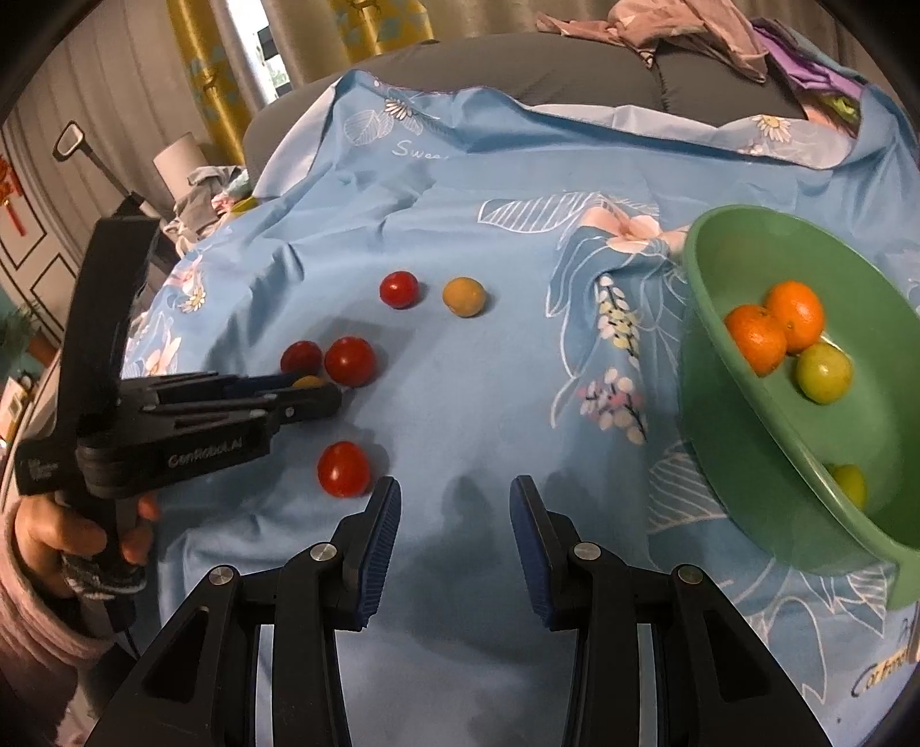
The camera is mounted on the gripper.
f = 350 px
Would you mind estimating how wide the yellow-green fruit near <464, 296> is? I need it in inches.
1.1 in
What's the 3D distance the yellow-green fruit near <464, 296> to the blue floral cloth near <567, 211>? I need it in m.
0.112 m
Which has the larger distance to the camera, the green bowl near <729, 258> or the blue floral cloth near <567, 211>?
The blue floral cloth
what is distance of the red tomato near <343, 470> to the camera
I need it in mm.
156 mm
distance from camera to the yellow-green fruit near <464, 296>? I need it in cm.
21.2 cm
